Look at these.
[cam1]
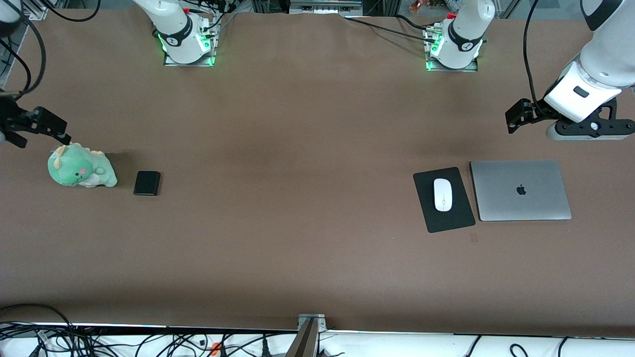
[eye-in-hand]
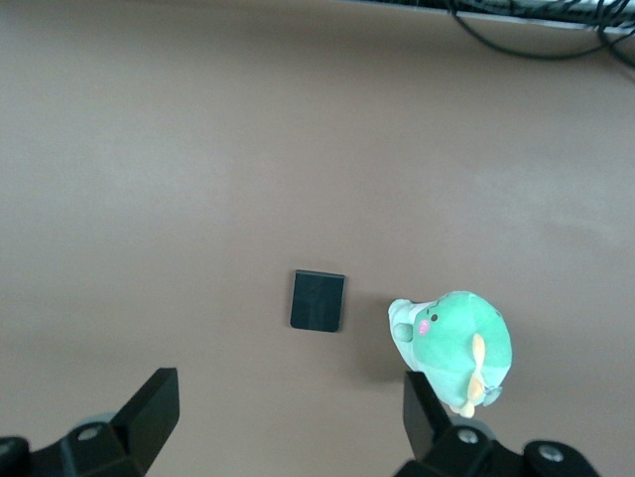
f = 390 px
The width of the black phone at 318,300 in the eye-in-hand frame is 7.5 cm.
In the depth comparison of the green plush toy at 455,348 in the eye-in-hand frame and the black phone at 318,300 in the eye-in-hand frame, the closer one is the green plush toy.
